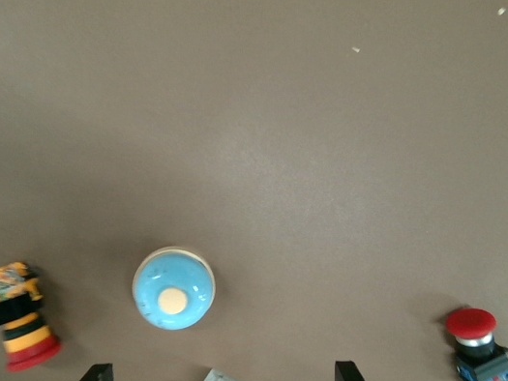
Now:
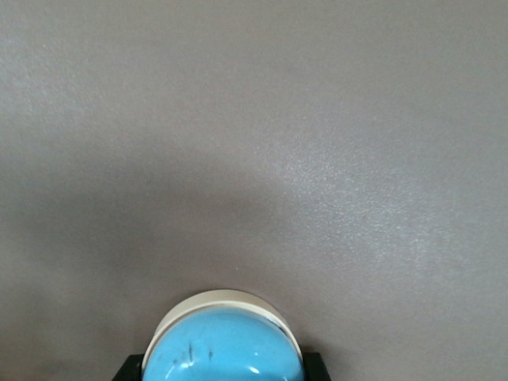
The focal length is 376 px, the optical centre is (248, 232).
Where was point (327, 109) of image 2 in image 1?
[234, 153]
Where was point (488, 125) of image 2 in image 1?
[311, 167]
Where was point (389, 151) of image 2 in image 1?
[263, 176]
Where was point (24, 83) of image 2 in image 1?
[78, 126]
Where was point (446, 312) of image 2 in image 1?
[286, 256]
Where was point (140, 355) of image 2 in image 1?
[132, 270]
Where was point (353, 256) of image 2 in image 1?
[243, 226]
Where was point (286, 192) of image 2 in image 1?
[211, 193]
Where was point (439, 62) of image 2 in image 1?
[289, 134]
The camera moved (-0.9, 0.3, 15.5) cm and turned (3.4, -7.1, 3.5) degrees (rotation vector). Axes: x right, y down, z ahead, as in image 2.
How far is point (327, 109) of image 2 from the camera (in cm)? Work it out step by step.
In image 1: (234, 153)
Lens distortion: small
With the camera's turn undone = (234, 153) rotated by (-3.4, 7.1, -3.5) degrees = (276, 175)
Shift in y = 175 − 109 = 66 px
Pixels from centre = 175 − 232 = -57 px
Depth = (focal length × move down − pixels from centre × move ahead) / shift = (376 × 0.3 − (-57) × 15.5) / 66 = (112.8 − (-883.5)) / 66 = 996.3 / 66 = 15.1 cm
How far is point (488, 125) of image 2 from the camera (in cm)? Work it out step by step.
In image 1: (311, 167)
Lens distortion: small
With the camera's turn undone = (311, 167) rotated by (-3.4, 7.1, -3.5) degrees = (356, 183)
Shift in x = 356 − 488 = -132 px
Pixels from centre = 356 − 248 = 108 px
Depth = (focal length × move right − pixels from centre × move ahead) / shift = (376 × (-0.9) − 108 × 15.5) / (-132) = (-338.4 − 1674) / (-132) = -2012.4 / (-132) = 15.2 cm
